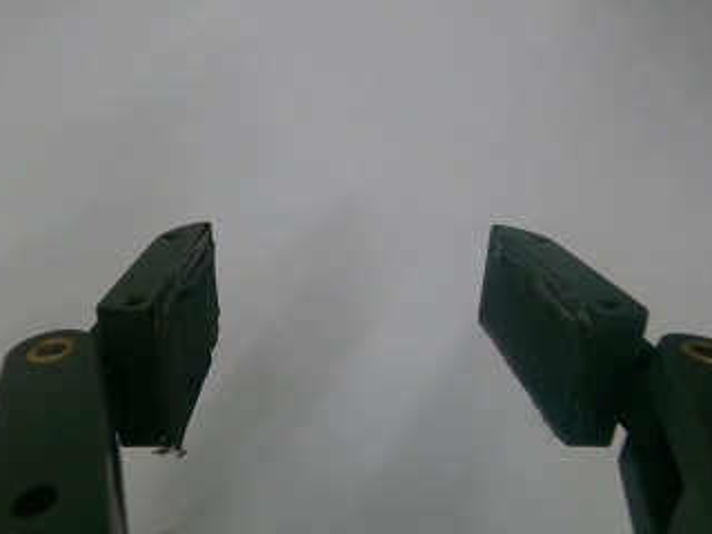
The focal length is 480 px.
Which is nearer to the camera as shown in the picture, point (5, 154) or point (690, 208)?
point (5, 154)

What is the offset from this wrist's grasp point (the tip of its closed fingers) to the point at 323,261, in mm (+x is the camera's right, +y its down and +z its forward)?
(-8, 3, 56)

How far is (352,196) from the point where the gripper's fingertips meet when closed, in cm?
6.9

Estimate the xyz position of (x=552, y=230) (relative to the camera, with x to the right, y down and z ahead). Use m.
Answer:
(0.073, -0.014, 0.186)

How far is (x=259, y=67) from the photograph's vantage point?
0.594 feet

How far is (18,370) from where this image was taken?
6.6cm

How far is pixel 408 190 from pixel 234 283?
71mm

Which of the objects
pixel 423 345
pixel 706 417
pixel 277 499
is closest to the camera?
pixel 706 417

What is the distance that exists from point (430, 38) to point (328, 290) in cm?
11.7

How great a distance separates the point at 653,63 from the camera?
222mm

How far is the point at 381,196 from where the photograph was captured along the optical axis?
0.175 metres

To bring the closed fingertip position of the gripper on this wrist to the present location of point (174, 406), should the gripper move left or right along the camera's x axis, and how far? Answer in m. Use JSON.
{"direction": "left", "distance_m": 0.027}

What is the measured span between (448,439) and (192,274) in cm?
10.4

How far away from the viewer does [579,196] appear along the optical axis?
0.193m

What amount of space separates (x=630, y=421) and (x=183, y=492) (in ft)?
0.379

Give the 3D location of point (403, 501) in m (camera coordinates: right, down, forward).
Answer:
(0.014, 0.071, 0.147)

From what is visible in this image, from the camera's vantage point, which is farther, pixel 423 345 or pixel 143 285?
pixel 423 345

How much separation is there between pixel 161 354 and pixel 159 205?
3.85 inches

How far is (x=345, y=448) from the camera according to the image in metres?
0.148

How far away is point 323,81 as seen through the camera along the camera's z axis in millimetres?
185

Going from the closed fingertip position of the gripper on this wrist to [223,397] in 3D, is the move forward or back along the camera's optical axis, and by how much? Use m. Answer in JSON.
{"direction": "forward", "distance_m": 0.037}

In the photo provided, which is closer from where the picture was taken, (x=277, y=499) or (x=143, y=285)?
(x=143, y=285)

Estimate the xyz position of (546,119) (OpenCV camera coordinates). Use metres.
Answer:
(0.076, -0.060, 0.201)

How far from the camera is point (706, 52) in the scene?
0.756 feet

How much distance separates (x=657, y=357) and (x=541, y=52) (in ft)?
0.573

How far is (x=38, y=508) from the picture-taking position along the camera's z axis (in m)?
0.049

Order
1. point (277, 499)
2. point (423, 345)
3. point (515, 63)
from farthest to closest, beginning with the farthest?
1. point (515, 63)
2. point (423, 345)
3. point (277, 499)
